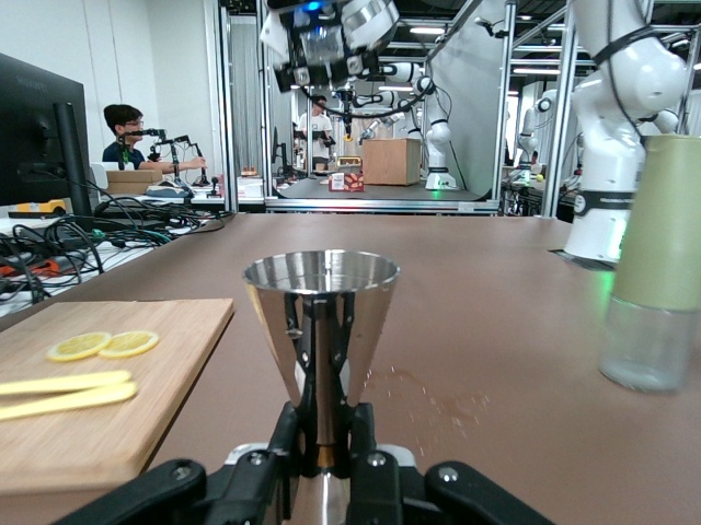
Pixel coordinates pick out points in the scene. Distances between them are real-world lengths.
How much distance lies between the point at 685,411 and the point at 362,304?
1.335 feet

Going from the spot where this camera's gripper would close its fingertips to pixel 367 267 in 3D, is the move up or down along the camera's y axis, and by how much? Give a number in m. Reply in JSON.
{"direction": "up", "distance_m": 0.062}

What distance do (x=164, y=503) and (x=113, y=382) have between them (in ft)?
1.008

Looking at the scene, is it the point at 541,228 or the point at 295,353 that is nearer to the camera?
the point at 295,353

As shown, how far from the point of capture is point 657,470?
0.982ft

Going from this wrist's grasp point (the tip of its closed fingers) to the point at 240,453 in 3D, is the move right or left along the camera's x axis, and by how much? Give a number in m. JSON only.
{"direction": "left", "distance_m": 0.025}

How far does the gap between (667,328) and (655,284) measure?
4.3 centimetres

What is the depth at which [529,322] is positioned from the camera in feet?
1.867

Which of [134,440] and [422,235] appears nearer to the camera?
[134,440]

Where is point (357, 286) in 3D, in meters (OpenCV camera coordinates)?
(0.001, 0.006, 0.134)

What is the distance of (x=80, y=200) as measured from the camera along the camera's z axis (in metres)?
1.054

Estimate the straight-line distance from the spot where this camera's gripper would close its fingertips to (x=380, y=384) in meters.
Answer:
0.253

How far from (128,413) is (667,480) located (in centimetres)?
39.4

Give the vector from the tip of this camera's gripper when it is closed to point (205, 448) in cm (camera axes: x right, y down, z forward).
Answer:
(-10.1, 7.4, 15.2)

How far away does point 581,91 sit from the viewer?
0.855m

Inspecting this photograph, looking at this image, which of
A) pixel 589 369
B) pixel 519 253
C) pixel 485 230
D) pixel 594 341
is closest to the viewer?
pixel 589 369

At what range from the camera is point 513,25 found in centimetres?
198.7

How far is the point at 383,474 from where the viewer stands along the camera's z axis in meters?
0.111

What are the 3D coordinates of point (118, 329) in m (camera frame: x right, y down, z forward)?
(-0.271, 0.072, 0.484)

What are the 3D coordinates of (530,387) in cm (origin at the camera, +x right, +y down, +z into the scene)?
(16.9, 11.6, 40.6)

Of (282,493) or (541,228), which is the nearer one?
(282,493)

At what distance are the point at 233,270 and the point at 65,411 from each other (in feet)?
1.610

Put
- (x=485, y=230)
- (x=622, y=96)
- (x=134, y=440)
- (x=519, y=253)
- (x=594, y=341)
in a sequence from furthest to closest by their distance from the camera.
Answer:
(x=485, y=230) > (x=519, y=253) > (x=622, y=96) > (x=594, y=341) > (x=134, y=440)

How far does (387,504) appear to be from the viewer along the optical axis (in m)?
0.093

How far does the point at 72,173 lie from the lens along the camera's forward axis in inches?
40.92

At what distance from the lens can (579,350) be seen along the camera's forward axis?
0.485 m

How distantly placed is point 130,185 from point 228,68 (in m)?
1.450
